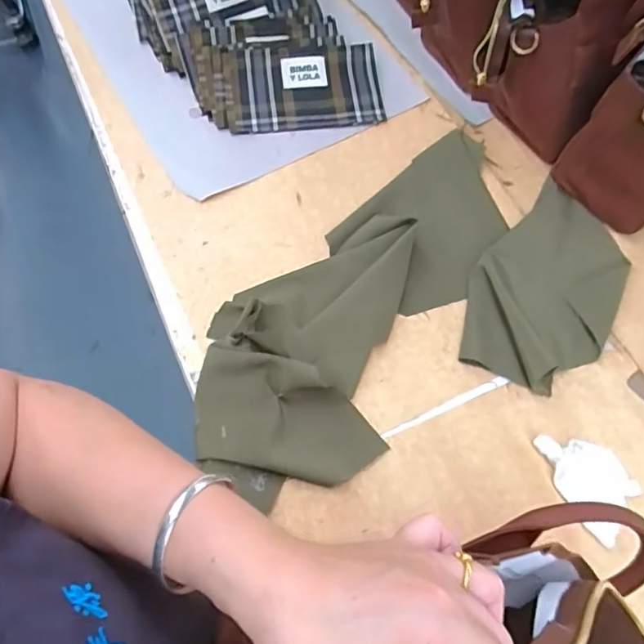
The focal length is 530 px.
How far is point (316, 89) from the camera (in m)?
0.70
